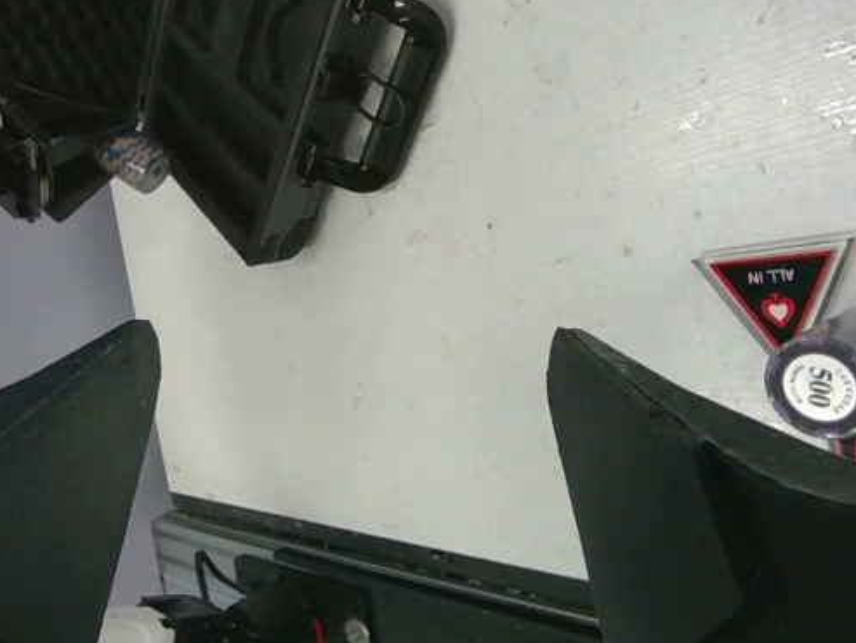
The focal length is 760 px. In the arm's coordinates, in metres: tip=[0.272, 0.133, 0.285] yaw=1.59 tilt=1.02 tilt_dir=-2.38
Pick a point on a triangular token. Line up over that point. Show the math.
Triangular token: pixel (773, 278)
Spot straight below the gripper: (819, 203)
Offset right in the picture ≈ -0.015 m
Offset up in the picture ≈ -0.037 m
Picture right, in the arm's axes = (cos(yaw), sin(yaw)) = (cos(1.59), sin(1.59)) = (-0.019, 1.000)
Picture up, in the arm's axes = (-sin(yaw), cos(yaw)) = (-1.000, -0.019)
Move = offset right × picture right + offset up × picture up = -0.015 × (-0.019, 1.000) + (-0.037) × (-1.000, -0.019) = (0.037, -0.014) m
Target = tip + move = (0.272, 0.133) + (0.037, -0.014) = (0.309, 0.119) m
Distance to move = √(0.037² + (-0.014)²) = 0.040 m
Lined up before moving (within 0.02 m)? 0.040 ≥ 0.02, so no
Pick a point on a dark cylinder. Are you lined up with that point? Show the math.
Dark cylinder: pixel (839, 372)
Spot straight below the gripper: (819, 203)
Offset right in the picture ≈ 0.032 m
Offset up in the picture ≈ -0.054 m
Picture right, in the arm's axes = (cos(yaw), sin(yaw)) = (cos(1.59), sin(1.59)) = (-0.019, 1.000)
Picture up, in the arm's axes = (-sin(yaw), cos(yaw)) = (-1.000, -0.019)
Move = offset right × picture right + offset up × picture up = 0.032 × (-0.019, 1.000) + (-0.054) × (-1.000, -0.019) = (0.053, 0.033) m
Target = tip + move = (0.272, 0.133) + (0.053, 0.033) = (0.325, 0.166) m
Distance to move = √(0.053² + 0.033²) = 0.062 m
Lined up (within 0.02 m)? 0.062 ≥ 0.02, so no
